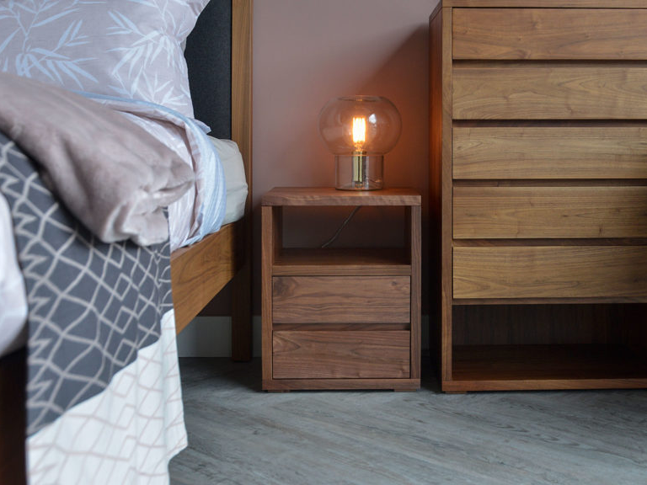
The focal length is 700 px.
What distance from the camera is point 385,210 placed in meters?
2.34

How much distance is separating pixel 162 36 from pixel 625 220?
130cm

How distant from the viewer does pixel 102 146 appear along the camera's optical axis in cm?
80

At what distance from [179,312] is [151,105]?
444 millimetres

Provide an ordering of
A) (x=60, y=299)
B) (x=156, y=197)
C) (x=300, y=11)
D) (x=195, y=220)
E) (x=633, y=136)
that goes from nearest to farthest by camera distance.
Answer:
(x=60, y=299) < (x=156, y=197) < (x=195, y=220) < (x=633, y=136) < (x=300, y=11)

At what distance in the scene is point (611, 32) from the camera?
70.9 inches

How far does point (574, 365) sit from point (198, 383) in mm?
1097

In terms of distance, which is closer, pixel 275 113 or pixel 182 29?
pixel 182 29

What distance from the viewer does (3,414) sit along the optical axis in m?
0.67

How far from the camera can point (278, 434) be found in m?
1.64

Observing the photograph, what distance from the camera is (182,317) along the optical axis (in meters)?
1.36

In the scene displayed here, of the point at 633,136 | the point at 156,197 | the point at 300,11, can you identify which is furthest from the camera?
the point at 300,11

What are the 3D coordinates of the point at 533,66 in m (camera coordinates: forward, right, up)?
(1.83, 0.55, 0.46)

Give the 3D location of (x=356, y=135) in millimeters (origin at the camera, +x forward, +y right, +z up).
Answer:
(2076, 99, 315)

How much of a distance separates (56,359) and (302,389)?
4.29 ft

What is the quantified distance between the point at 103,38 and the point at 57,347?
3.86 feet

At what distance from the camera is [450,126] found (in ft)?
6.06

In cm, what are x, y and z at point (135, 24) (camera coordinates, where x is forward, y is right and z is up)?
(173, -46, 53)

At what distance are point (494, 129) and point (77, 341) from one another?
1380 millimetres

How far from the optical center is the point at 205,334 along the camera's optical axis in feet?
7.76

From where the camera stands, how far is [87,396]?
727mm

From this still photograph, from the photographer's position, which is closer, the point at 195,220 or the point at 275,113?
the point at 195,220
